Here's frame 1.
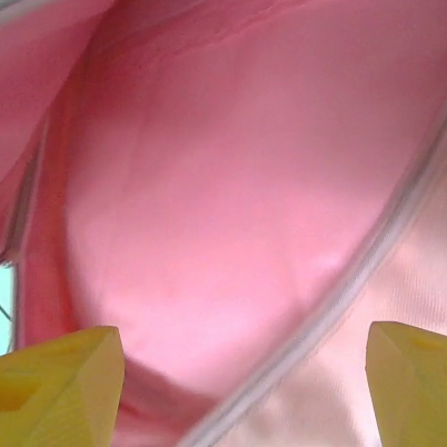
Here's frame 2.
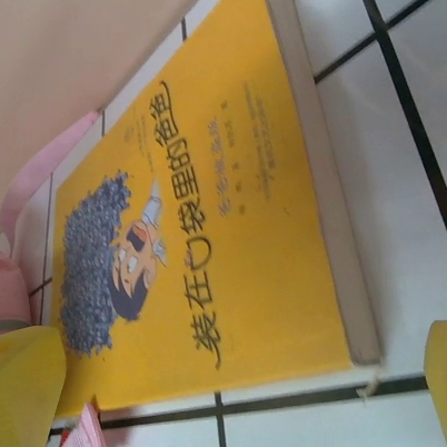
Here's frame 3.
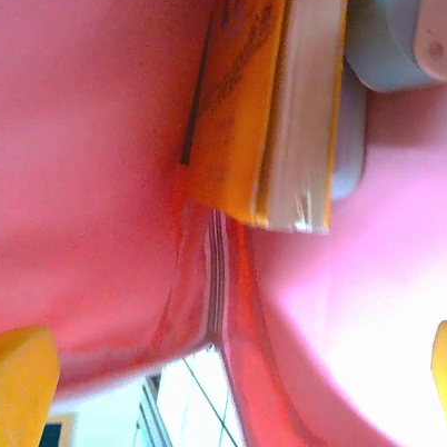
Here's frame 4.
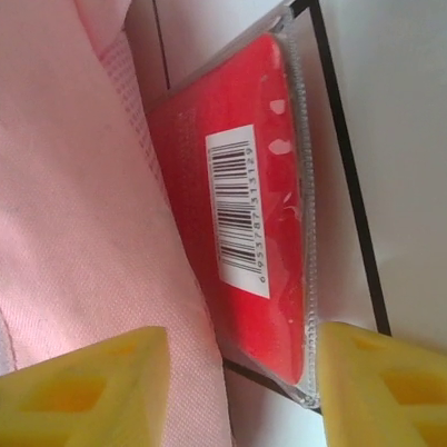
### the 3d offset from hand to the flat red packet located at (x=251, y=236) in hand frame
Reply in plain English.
That's 0.2 centimetres to the right, 1.3 centimetres up and 2.3 centimetres forward.

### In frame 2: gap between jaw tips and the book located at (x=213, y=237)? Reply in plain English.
Around 6.7 centimetres, I'd say.

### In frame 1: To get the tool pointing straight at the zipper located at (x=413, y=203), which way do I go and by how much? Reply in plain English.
Slide 5.6 centimetres to the right and 0.3 centimetres up.

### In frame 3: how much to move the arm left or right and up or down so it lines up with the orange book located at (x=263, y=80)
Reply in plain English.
0.7 centimetres to the right and 3.7 centimetres up should do it.

